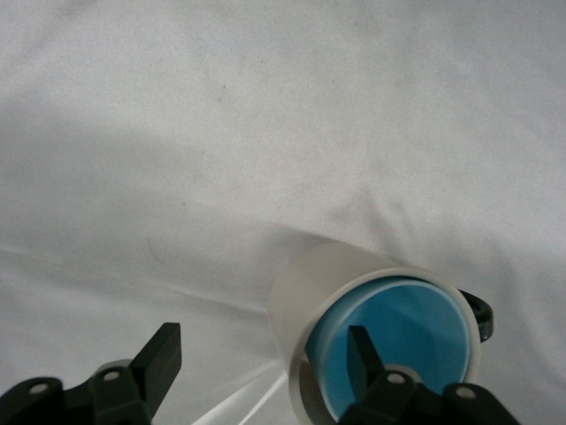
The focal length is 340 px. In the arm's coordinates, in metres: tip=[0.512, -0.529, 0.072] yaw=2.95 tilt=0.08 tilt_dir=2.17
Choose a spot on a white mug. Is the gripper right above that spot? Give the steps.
White mug: at (297, 301)
Going straight down, the gripper lands at: (264, 290)
Error right in the picture ≈ 0.019 m
Error up in the picture ≈ 0.011 m (as if seen from straight overhead; perspective puts the point's pixel below the landing spot)
Picture right, in the arm's axes = (cos(yaw), sin(yaw)) = (cos(2.95), sin(2.95)) = (-0.982, 0.190)
Picture up, in the arm's axes = (-sin(yaw), cos(yaw)) = (-0.190, -0.982)
Move = error right · picture right + error up · picture up = 0.019 · (-0.982, 0.190) + 0.011 · (-0.190, -0.982) = (-0.021, -0.007) m
New position = tip + move = (0.512, -0.529) + (-0.021, -0.007) = (0.491, -0.536) m
Length of the move = √((-0.021)² + (-0.007)²) = 0.022 m
Lined up (within 0.02 m)? 0.022 ≥ 0.02, so no
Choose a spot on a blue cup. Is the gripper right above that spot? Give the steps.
Blue cup: at (398, 344)
Going straight down, the gripper lands at: (264, 290)
Error right in the picture ≈ 0.082 m
Error up in the picture ≈ -0.026 m
Picture right, in the arm's axes = (cos(yaw), sin(yaw)) = (cos(2.95), sin(2.95)) = (-0.982, 0.190)
Picture up, in the arm's axes = (-sin(yaw), cos(yaw)) = (-0.190, -0.982)
Move = error right · picture right + error up · picture up = 0.082 · (-0.982, 0.190) + (-0.026) · (-0.190, -0.982) = (-0.076, 0.041) m
New position = tip + move = (0.512, -0.529) + (-0.076, 0.041) = (0.436, -0.488) m
Length of the move = √((-0.076)² + 0.041²) = 0.086 m
Lined up (within 0.02 m)? 0.086 ≥ 0.02, so no
